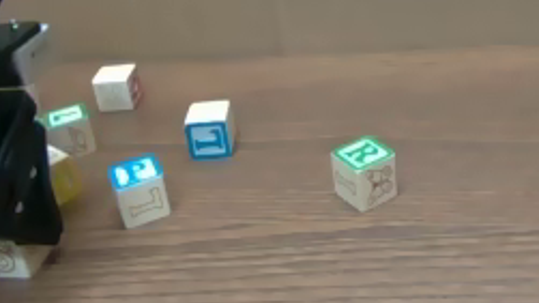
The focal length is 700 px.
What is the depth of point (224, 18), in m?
0.652
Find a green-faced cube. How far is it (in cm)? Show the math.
Location: (363, 160)
Opposite edges: (353, 143), (378, 202)
Span in pixels = sqrt((378 - 353)^2 + (202 - 143)^2) = 64 px
Physical span ≈ 3.9 cm
Depth = focal length * physical span / span in pixels = 700 * 3.9 / 64 = 42.7 cm
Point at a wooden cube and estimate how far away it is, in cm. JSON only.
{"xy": [117, 82], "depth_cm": 57.2}
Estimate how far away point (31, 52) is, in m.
0.396
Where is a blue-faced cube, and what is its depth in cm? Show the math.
Location: (211, 130)
Opposite edges: (210, 102), (210, 157)
Span in pixels = 157 - 102 = 55 px
Physical span ≈ 4.0 cm
Depth = focal length * physical span / span in pixels = 700 * 4.0 / 55 = 50.9 cm
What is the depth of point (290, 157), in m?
0.489
